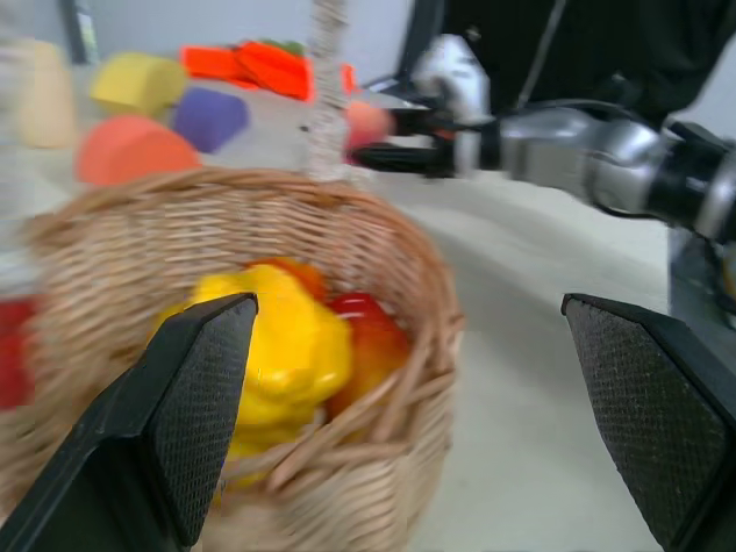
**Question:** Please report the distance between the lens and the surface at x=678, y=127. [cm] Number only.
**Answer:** 30.3

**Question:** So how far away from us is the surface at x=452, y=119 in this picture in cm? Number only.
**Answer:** 37.3

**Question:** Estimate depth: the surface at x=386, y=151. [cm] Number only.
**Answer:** 36.8

